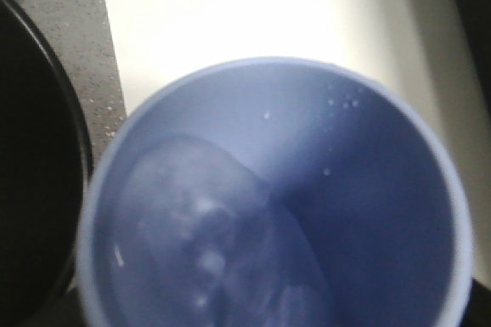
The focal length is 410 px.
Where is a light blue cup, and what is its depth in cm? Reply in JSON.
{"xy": [331, 248], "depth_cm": 11.6}
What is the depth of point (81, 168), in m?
0.18
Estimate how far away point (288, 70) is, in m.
0.09
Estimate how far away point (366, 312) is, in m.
0.08
